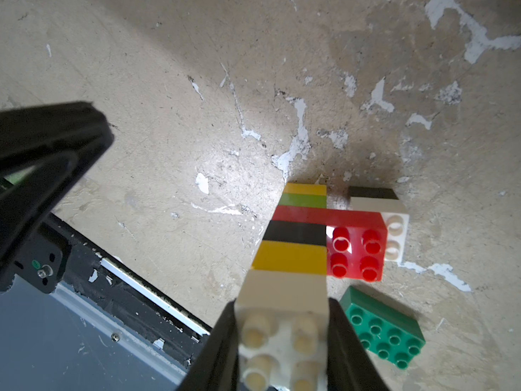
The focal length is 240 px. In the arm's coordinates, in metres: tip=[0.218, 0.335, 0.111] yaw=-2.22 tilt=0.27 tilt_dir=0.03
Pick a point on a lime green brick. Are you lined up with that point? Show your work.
Lime green brick: at (316, 201)
Where the gripper would land: (280, 313)
Gap right in the image ~ 0.012 m
Gap up in the image ~ 0.019 m
Image right, in the arm's axes = (cos(yaw), sin(yaw)) = (cos(-2.22), sin(-2.22)) = (-0.605, -0.797)
Image up, in the arm's axes = (-sin(yaw), cos(yaw)) = (0.797, -0.605)
Move = gap right * image right + gap up * image up = 0.012 * (-0.605, -0.797) + 0.019 * (0.797, -0.605) = (0.008, -0.021) m
New position = tip + move = (0.218, 0.335) + (0.008, -0.021) = (0.226, 0.314) m
Length of the move = sqrt(0.008**2 + (-0.021)**2) = 0.022 m
Lined up (within 0.02 m)? 0.022 >= 0.02, so no
